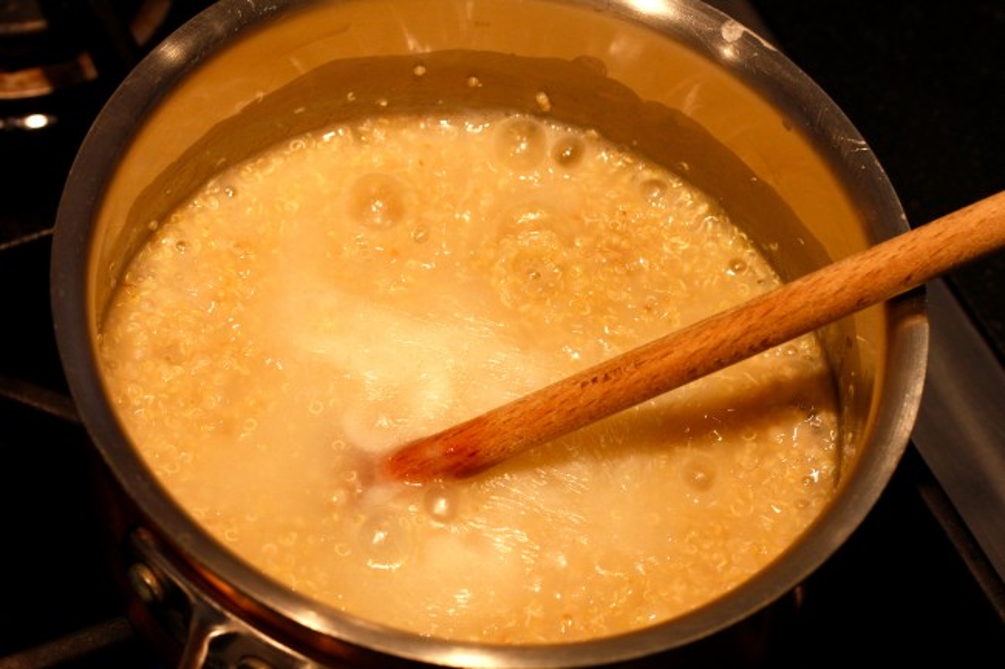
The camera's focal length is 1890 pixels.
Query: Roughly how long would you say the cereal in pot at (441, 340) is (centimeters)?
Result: close to 17.5 centimeters
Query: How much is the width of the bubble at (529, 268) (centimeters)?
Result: Around 2.1 centimeters, I'd say.
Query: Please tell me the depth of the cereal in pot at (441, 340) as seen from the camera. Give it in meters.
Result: About 0.455 meters from the camera.
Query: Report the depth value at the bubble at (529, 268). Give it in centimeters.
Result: Depth: 47.0 centimeters.
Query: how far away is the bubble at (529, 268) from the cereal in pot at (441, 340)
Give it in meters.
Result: Best guess: 0.031 meters.
